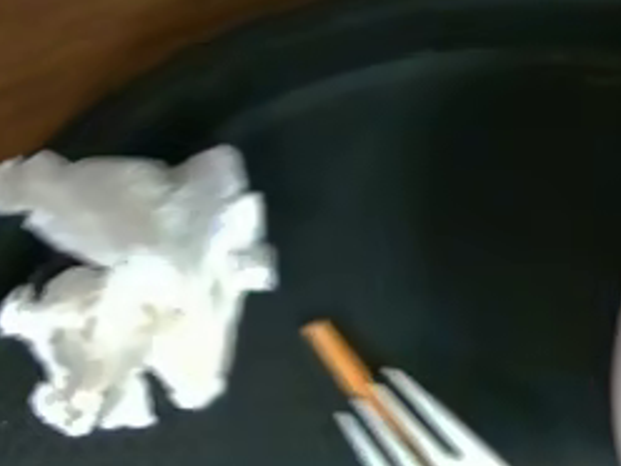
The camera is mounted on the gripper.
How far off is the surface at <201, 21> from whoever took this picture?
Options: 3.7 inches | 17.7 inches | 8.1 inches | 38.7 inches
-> 8.1 inches
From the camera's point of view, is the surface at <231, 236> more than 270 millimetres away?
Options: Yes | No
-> No
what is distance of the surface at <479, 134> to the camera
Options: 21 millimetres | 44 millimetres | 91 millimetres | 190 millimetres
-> 190 millimetres
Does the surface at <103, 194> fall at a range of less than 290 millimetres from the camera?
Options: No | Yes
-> Yes
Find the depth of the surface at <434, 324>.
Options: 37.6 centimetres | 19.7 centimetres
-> 19.7 centimetres
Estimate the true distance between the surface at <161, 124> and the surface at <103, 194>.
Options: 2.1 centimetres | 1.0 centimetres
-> 2.1 centimetres
